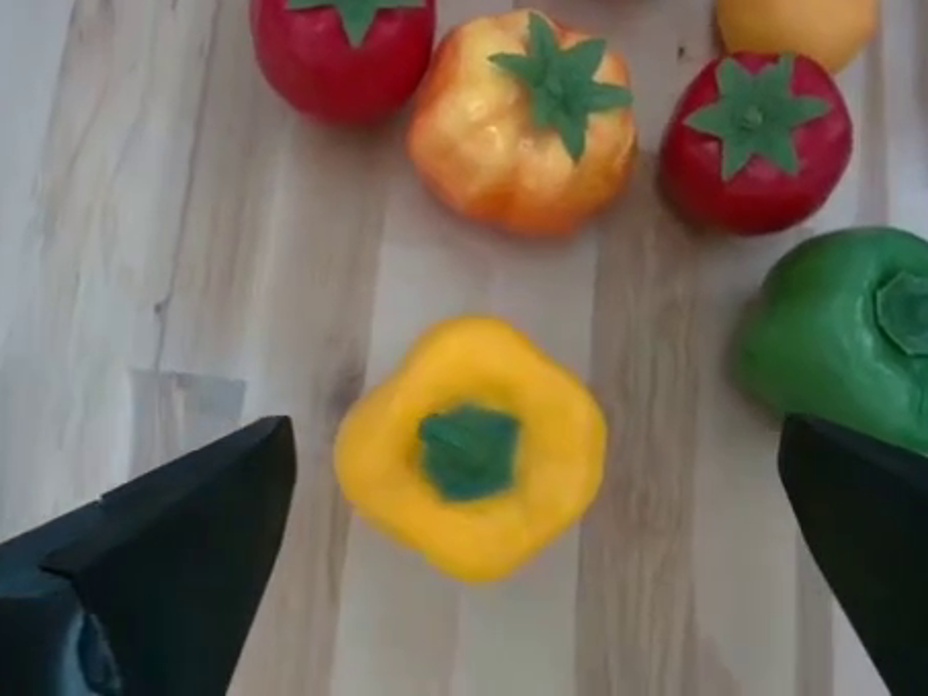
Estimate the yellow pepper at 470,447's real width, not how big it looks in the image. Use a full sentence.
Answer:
The estimated width of the yellow pepper at 470,447 is 67 mm.
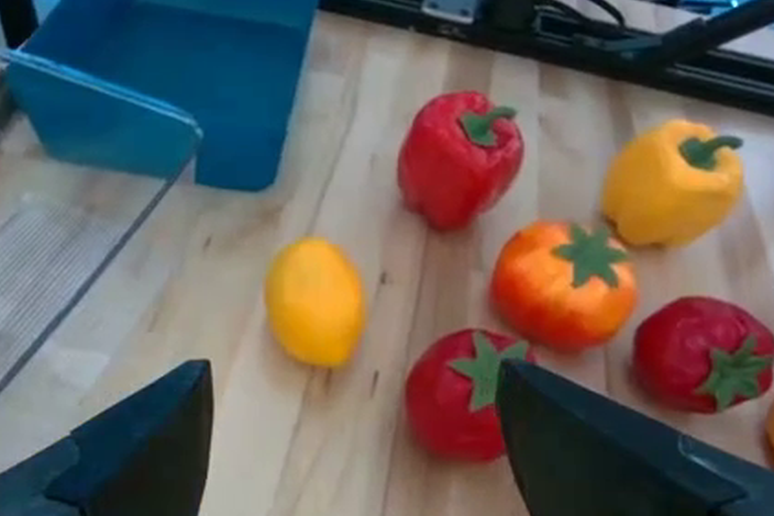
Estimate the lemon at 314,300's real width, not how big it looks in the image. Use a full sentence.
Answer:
The estimated width of the lemon at 314,300 is 53 mm.
